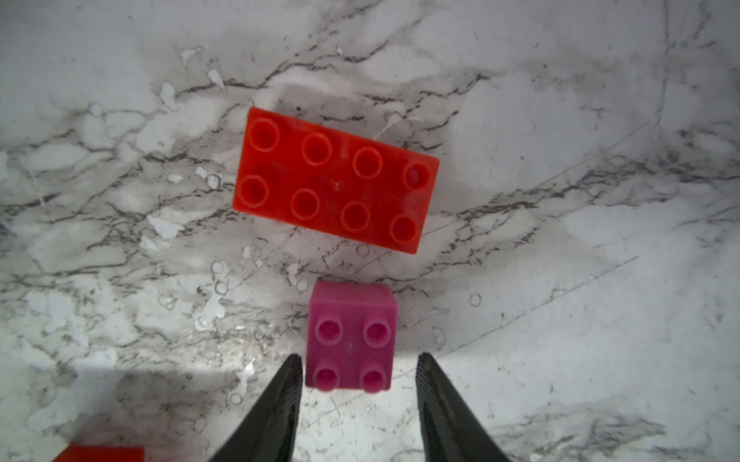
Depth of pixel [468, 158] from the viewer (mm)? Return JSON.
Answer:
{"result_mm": 107}
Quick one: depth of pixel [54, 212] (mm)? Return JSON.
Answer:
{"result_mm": 99}
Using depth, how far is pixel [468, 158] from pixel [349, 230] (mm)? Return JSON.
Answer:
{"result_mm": 59}
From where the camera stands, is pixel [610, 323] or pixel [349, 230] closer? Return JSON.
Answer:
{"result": "pixel [349, 230]"}
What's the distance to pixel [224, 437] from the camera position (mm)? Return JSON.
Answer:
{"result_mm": 114}
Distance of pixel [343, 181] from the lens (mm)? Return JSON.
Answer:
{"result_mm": 85}
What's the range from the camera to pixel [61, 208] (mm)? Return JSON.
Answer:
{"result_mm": 100}
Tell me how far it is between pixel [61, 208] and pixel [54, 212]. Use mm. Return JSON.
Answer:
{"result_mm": 3}
